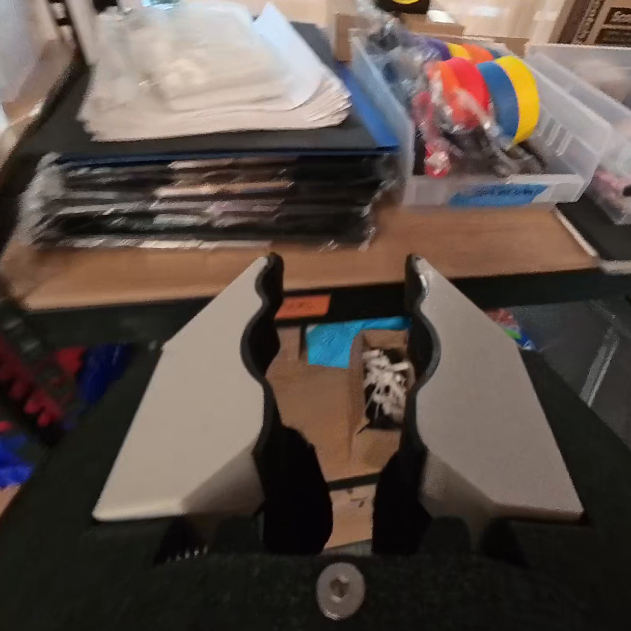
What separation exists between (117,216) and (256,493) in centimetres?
35.1

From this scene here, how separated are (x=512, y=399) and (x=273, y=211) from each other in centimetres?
33.0

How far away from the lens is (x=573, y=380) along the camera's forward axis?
874 millimetres

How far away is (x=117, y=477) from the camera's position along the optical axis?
0.07 m

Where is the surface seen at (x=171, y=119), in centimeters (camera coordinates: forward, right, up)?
(36.5, -12.2, 17.0)

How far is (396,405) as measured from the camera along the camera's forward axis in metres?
0.72

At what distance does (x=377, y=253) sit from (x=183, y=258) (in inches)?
6.97

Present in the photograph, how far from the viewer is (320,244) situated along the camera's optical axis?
0.39m

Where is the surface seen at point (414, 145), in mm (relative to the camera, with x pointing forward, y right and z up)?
(365, 93, 156)

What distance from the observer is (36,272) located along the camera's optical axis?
1.156 feet

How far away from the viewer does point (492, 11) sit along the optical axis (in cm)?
81.0

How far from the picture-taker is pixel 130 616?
0.05 metres

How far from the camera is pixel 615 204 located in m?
0.42

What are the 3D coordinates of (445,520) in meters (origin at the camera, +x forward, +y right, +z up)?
(0.060, 0.020, -0.030)

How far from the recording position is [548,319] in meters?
0.98

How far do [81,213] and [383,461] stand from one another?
63.1 centimetres
